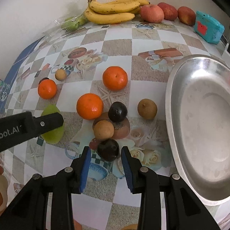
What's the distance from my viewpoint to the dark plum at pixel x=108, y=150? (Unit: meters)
0.120 meters
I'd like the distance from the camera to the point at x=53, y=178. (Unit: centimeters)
6.3 centimeters
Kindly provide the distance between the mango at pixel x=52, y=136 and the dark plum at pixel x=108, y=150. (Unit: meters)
0.076 meters
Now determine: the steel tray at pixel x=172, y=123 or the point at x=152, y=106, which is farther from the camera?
the point at x=152, y=106
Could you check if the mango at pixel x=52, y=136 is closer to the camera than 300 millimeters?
yes
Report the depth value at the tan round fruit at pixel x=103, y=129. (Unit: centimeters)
12.9 centimeters
